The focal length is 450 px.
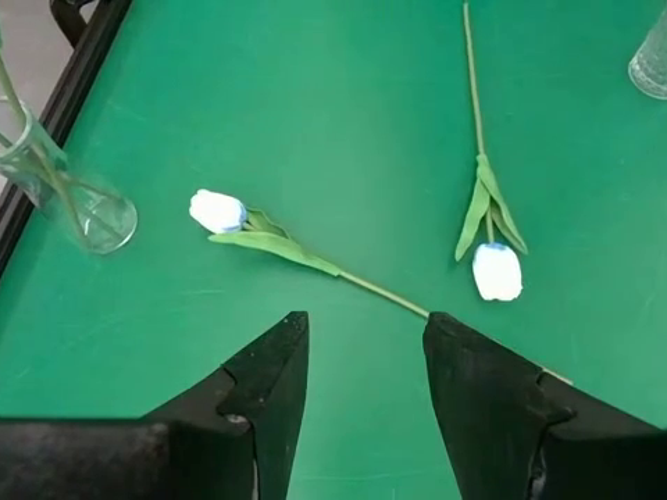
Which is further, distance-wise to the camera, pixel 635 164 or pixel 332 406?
pixel 635 164

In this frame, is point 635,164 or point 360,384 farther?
point 635,164

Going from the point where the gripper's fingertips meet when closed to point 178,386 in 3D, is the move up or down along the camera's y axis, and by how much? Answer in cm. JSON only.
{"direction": "down", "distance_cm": 9.0}

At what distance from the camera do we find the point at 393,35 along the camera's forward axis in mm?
495

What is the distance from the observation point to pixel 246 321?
37.8 cm

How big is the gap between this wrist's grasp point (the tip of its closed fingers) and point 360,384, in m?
0.264

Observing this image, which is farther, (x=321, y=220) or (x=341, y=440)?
(x=321, y=220)

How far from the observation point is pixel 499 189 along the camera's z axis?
422mm

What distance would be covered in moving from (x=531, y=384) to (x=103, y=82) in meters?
0.531

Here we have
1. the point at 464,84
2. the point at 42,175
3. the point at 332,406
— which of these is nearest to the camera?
the point at 42,175

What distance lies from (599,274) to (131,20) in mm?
554

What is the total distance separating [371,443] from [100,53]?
479mm

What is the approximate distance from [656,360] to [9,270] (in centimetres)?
55.9

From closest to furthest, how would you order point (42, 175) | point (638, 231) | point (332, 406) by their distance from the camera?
1. point (42, 175)
2. point (332, 406)
3. point (638, 231)

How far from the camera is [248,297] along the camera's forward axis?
386 millimetres

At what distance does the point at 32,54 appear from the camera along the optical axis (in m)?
1.758

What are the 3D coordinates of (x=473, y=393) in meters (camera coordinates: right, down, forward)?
(0.024, 0.025, 0.079)

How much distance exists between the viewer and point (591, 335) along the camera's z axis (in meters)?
0.371

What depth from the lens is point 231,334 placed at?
0.374 m

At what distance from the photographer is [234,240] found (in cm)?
37.1

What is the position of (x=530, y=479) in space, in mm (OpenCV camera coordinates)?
(27, 32, 62)

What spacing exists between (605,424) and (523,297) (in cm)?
35.0

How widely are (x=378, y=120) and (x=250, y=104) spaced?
0.132m

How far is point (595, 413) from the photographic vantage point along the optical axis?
0.060 m

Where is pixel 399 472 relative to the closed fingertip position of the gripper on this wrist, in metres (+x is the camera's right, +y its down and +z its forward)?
(0.041, 0.147, 0.225)

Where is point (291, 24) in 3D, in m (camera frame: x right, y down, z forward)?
(-0.048, -0.253, 0.503)

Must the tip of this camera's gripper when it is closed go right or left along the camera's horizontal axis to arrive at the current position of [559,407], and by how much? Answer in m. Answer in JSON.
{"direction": "right", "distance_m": 0.022}
